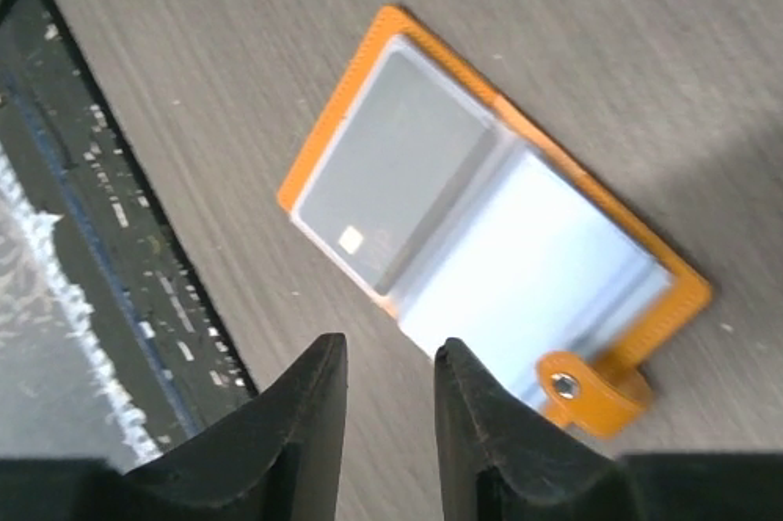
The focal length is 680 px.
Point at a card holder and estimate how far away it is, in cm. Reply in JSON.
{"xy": [474, 229], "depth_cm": 25.6}
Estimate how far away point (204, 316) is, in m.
0.37
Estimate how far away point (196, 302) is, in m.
0.37
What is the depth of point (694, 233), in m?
0.22
